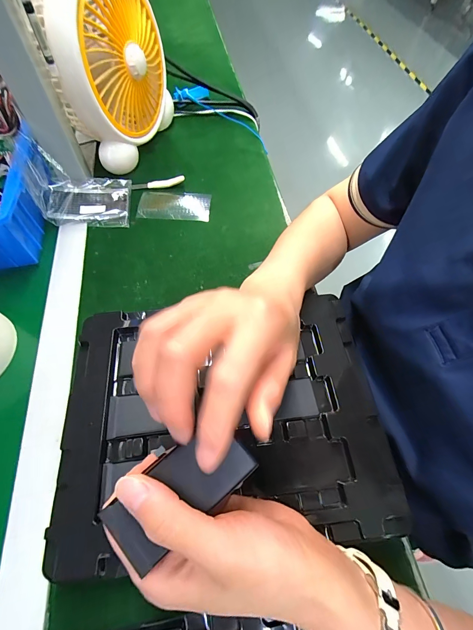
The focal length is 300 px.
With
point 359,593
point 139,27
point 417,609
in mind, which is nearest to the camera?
point 359,593

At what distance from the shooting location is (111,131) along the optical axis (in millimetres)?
437

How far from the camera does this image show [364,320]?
29.9 cm

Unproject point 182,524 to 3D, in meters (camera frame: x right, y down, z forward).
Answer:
(-0.025, 0.097, 0.139)

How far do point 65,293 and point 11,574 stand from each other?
27.7cm

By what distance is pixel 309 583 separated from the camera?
14.8 centimetres

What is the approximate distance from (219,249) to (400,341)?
0.824ft

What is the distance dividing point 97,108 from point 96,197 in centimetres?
11.4

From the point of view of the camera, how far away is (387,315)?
0.26 meters

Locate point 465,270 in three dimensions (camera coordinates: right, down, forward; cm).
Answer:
(14.9, -2.9, 19.5)

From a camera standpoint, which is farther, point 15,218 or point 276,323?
point 15,218

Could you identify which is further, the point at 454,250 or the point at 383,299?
the point at 383,299

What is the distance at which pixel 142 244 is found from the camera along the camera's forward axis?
41.2 cm

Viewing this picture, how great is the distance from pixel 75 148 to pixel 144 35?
204 mm

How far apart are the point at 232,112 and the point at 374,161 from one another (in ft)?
1.29

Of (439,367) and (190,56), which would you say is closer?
(439,367)

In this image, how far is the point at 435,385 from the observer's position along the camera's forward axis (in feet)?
0.72

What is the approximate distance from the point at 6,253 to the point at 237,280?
0.951ft

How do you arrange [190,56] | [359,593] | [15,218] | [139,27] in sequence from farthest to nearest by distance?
[190,56] → [139,27] → [15,218] → [359,593]

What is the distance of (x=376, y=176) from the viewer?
0.30 metres

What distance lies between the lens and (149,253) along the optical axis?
1.310ft

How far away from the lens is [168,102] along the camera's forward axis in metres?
0.55

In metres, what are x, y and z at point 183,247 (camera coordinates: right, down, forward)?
(-0.072, -0.092, 0.410)
